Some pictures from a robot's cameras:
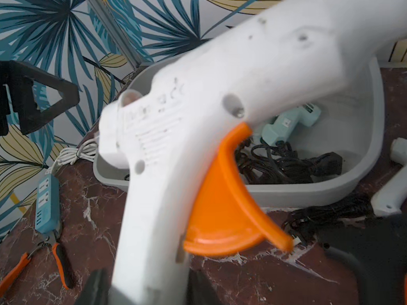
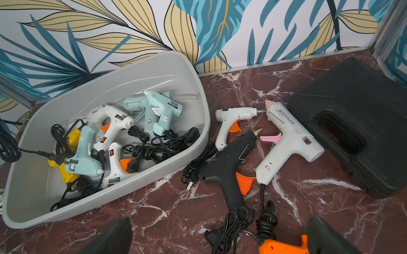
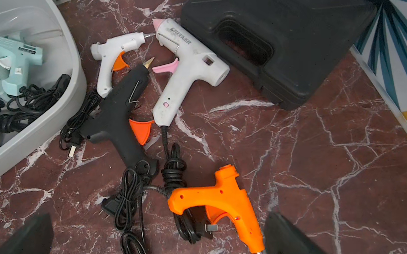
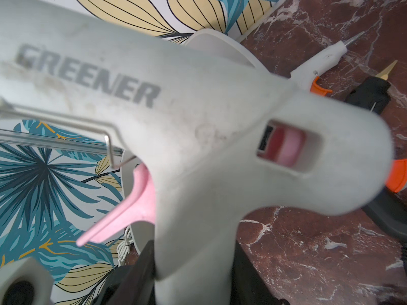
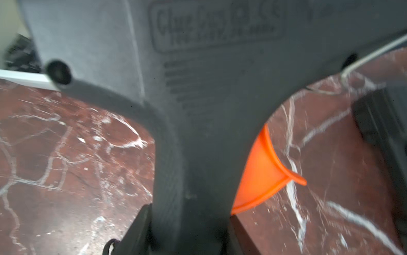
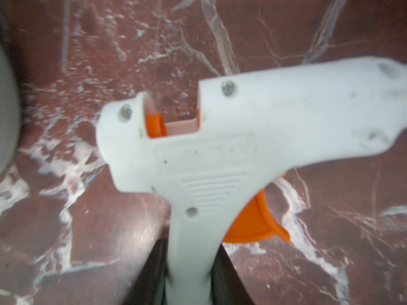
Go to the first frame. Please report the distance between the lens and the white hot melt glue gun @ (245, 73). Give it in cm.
approximately 7.6 cm
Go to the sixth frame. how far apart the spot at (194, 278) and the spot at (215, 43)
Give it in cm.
approximately 10.9 cm
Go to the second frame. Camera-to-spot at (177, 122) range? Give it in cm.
approximately 50.7 cm
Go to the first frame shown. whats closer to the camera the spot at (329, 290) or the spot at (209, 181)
the spot at (209, 181)
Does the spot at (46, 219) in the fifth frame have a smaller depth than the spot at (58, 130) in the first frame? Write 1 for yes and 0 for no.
1
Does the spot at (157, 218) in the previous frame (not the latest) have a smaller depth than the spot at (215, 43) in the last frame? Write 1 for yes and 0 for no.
1
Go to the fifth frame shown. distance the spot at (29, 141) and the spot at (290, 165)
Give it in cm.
approximately 43.6 cm
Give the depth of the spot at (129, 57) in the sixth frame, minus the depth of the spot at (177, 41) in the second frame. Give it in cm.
-43.2 cm
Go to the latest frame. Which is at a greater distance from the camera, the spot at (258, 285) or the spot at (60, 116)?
the spot at (258, 285)
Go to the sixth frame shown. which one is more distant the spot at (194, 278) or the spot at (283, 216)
the spot at (283, 216)
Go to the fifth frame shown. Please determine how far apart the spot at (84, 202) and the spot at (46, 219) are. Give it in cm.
approximately 5.8 cm
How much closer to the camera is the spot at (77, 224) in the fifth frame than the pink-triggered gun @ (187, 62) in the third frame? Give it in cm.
11.3 cm
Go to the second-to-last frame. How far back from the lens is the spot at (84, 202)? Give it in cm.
approximately 25.7 cm
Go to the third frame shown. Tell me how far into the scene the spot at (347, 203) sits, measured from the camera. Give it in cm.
approximately 36.7 cm
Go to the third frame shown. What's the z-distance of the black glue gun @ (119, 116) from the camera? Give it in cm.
approximately 33.9 cm
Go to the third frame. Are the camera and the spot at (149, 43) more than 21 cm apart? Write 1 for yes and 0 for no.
1
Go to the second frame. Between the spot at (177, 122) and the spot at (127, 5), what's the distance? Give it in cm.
approximately 29.5 cm
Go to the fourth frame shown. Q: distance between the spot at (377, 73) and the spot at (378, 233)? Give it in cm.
approximately 19.6 cm
